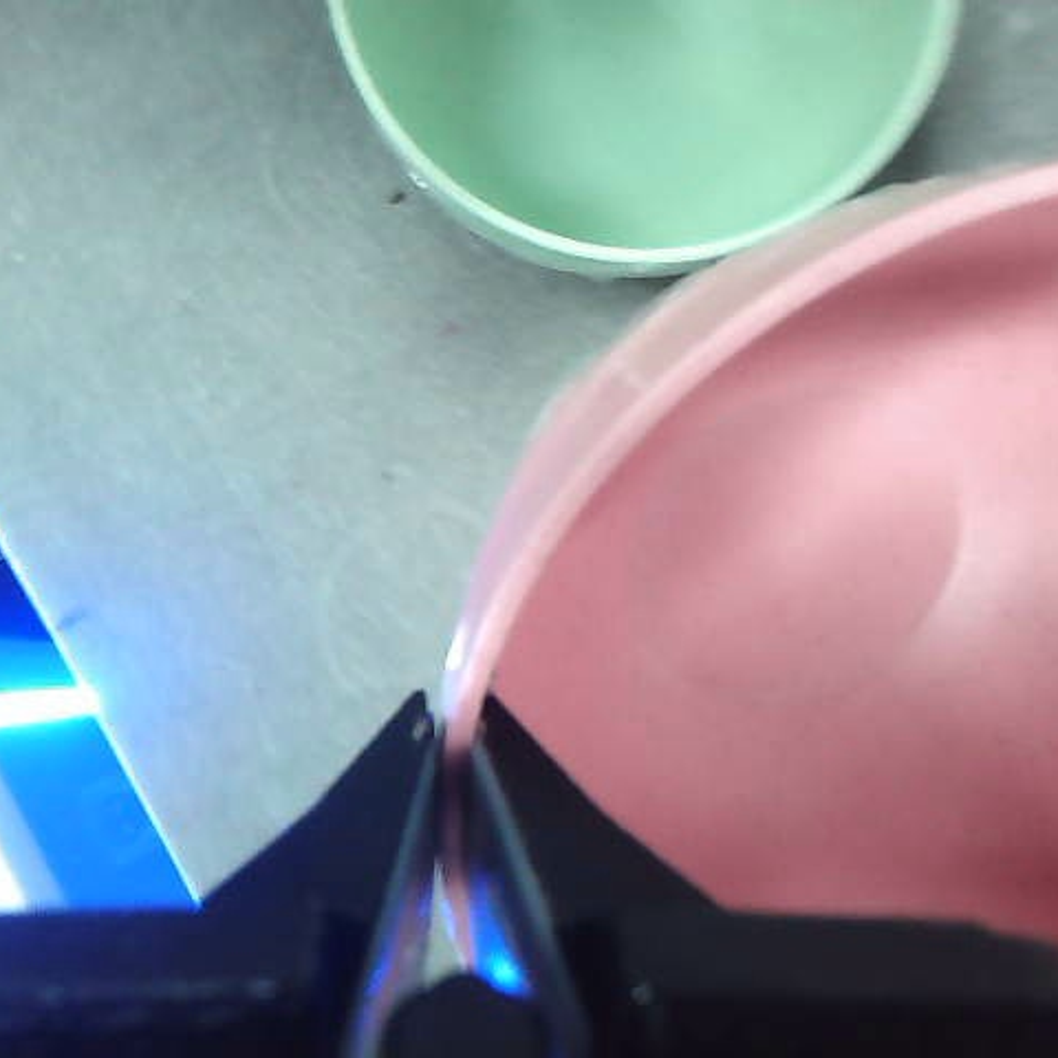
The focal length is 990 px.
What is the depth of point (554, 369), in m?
0.29
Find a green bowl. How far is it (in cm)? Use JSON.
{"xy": [607, 137], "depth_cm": 29.5}
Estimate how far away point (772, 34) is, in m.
0.30
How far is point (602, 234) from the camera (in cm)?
29.3
